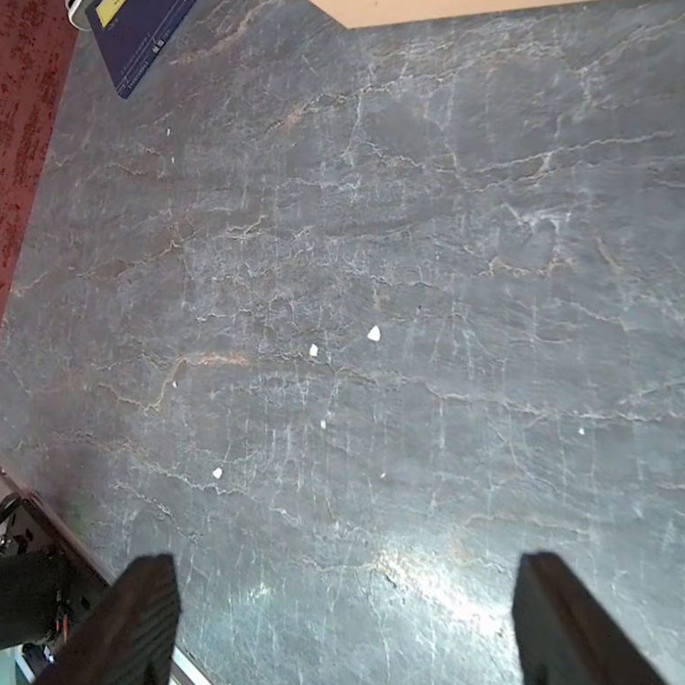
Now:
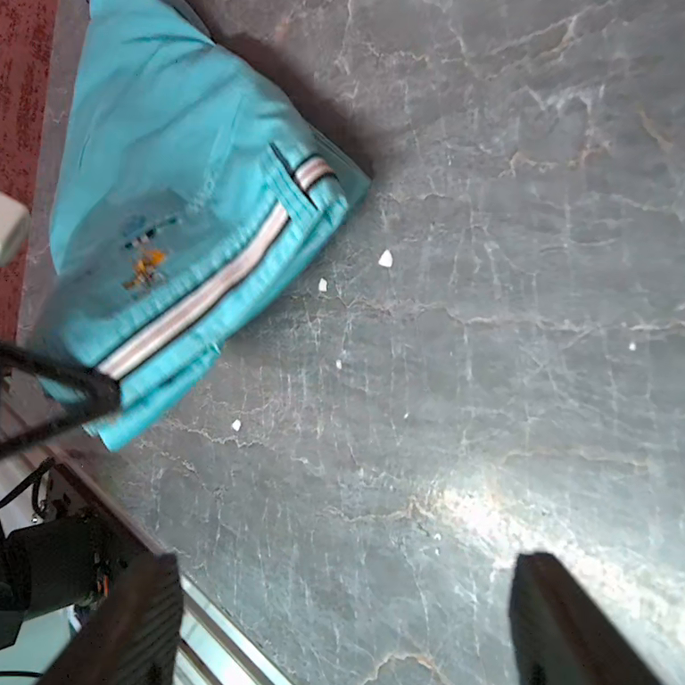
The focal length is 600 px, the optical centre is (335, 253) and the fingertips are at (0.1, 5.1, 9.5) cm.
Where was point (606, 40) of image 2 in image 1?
[573, 176]
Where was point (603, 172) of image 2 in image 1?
[566, 283]
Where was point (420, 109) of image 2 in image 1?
[414, 207]
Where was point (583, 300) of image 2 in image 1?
[543, 387]
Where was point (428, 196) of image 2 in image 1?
[416, 284]
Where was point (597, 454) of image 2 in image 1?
[547, 521]
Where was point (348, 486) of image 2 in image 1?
[323, 538]
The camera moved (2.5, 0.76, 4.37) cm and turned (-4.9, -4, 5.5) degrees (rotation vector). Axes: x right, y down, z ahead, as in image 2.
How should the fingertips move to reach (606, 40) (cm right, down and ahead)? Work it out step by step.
Match in image 1: (573, 176)
Lens distortion: small, but non-square pixels can throw off triangulation
Estimated depth ≈ 24.9 cm
Right of the camera ≈ 11.3 cm
Down from the camera ≈ -8.2 cm
Offset = (right, down, depth) - fingertips = (11.3, -8.2, 24.9) - (0.1, 5.1, 9.5) = (11.2, -13.3, 15.4) cm
Would closing now pinch that exact spot? no
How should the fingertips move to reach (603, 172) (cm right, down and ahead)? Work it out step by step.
Match in image 1: (566, 283)
Lens distortion: small, but non-square pixels can throw off triangulation
Estimated depth ≈ 24.6 cm
Right of the camera ≈ 11.0 cm
Down from the camera ≈ -3.1 cm
Offset = (right, down, depth) - fingertips = (11.0, -3.1, 24.6) - (0.1, 5.1, 9.5) = (10.9, -8.2, 15.1) cm
Would closing now pinch that exact spot? no
